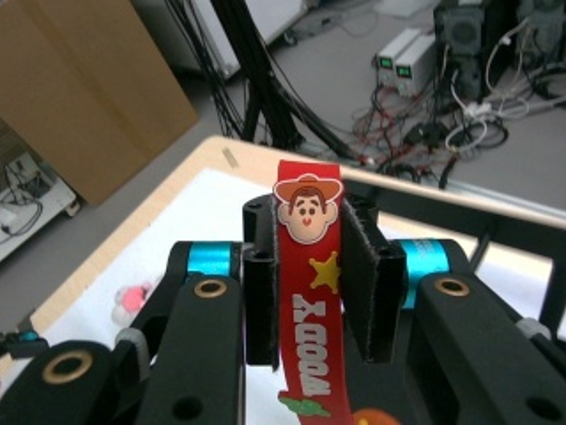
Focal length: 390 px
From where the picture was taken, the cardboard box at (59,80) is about 154 centimeters away.
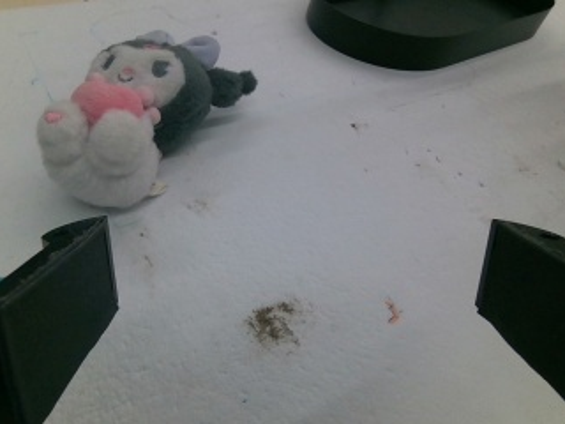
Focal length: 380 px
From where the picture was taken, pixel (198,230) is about 19 centimeters away.
